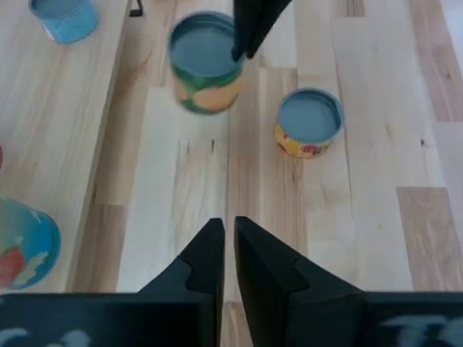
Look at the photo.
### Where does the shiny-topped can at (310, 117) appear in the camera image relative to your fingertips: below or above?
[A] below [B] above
[B] above

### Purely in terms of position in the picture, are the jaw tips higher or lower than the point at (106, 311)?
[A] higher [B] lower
[A] higher

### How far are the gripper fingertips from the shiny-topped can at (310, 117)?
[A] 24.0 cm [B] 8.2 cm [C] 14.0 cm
[A] 24.0 cm

